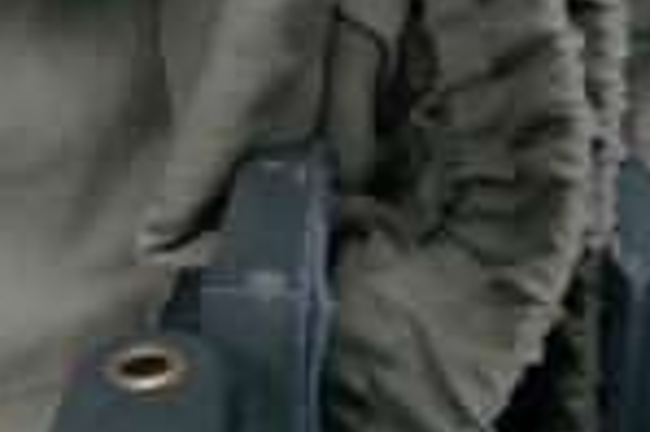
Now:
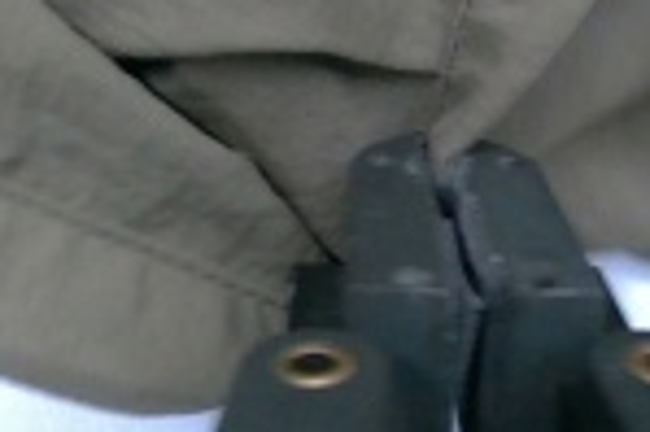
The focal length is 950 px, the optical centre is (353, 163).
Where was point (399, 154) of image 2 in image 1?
moved
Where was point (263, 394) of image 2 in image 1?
on the gripper
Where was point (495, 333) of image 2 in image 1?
on the gripper
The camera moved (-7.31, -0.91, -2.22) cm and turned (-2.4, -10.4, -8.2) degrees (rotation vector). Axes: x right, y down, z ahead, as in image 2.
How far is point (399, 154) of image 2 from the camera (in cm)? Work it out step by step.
Match in image 1: it moved, so can't triangulate
Estimated depth ≈ 10.0 cm
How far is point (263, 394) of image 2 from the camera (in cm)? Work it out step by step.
Match in image 1: it moves with the camera, so can't triangulate
Estimated depth ≈ 6.7 cm
